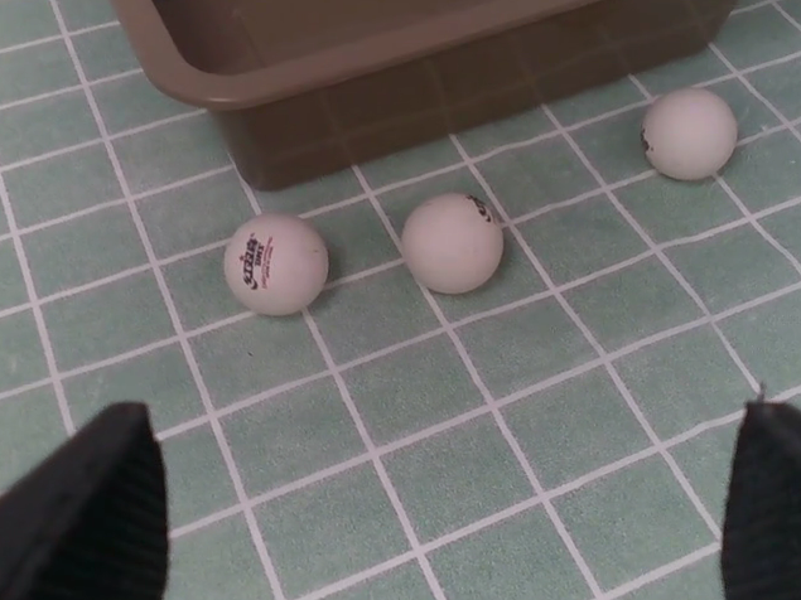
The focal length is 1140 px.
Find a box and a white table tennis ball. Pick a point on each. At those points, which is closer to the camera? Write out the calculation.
Box: at (363, 5), depth ≈ 57.3 cm
White table tennis ball: at (453, 230), depth ≈ 43.0 cm
Compare the depths: 43.0 < 57.3
Closer to the camera: white table tennis ball
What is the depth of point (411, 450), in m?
0.406
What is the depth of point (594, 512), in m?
0.392
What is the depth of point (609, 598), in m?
0.372
